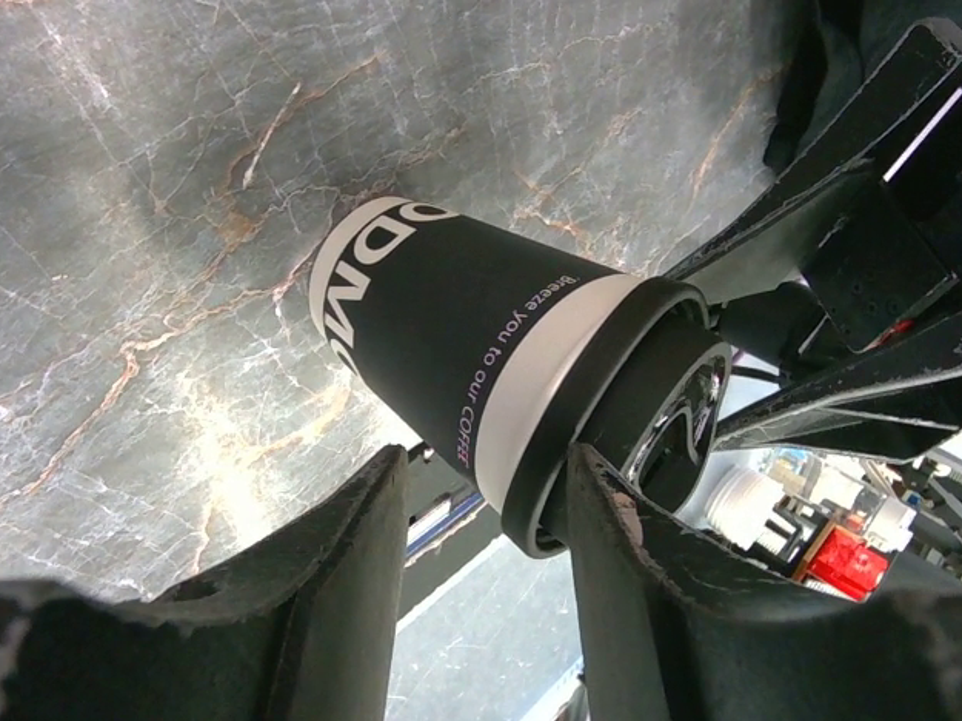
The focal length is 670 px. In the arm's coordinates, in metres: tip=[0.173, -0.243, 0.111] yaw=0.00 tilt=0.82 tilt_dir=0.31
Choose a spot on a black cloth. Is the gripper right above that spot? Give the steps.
Black cloth: pixel (851, 31)
Going straight down, the gripper lands at: (244, 287)
Gap right in the picture ≈ 0.339 m
Gap up in the picture ≈ 0.033 m
Picture right, in the arm's axes = (cos(yaw), sin(yaw)) = (cos(0.00), sin(0.00)) = (1.000, 0.000)
Picture up, in the arm's axes = (-sin(yaw), cos(yaw)) = (0.000, 1.000)
Move = gap right * picture right + gap up * picture up = 0.339 * (1.000, 0.000) + 0.033 * (0.000, 1.000) = (0.339, 0.033) m
Goal = tip + move = (0.173, -0.243) + (0.339, 0.033) = (0.512, -0.210) m
Length of the move = sqrt(0.339^2 + 0.033^2) = 0.341 m
Lined up (within 0.02 m)? 0.341 >= 0.02, so no
